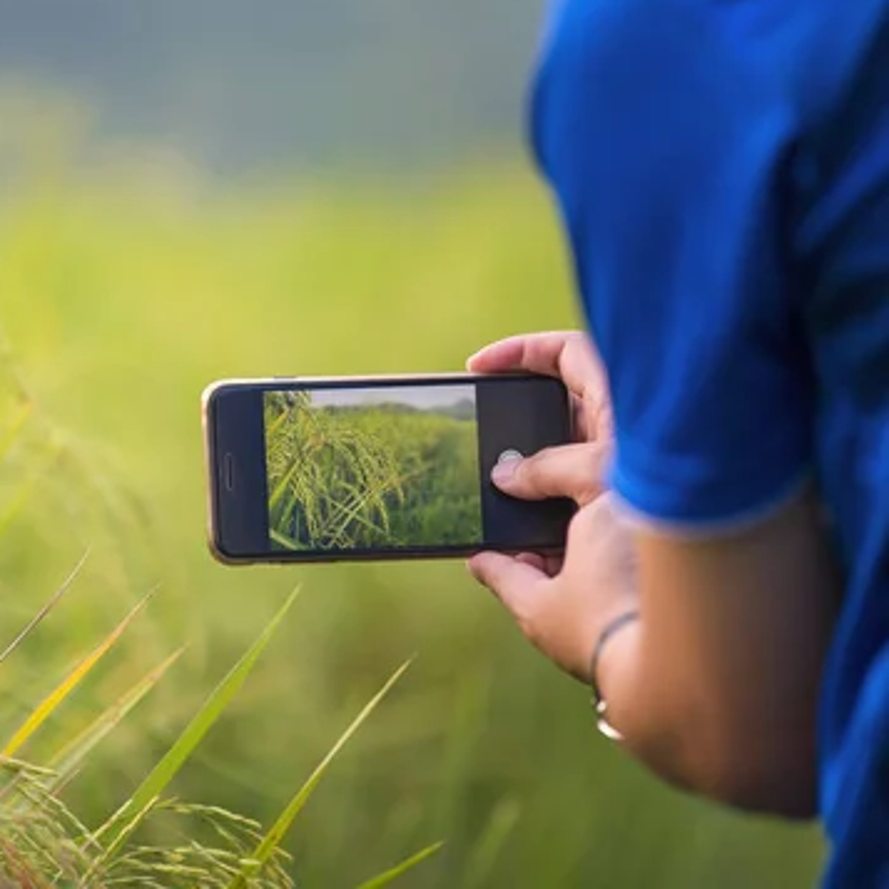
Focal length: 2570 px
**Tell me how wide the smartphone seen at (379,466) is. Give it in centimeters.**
7.7 centimetres

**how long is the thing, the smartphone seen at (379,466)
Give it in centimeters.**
15.3 centimetres

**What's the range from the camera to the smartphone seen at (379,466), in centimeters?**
108.5 centimetres

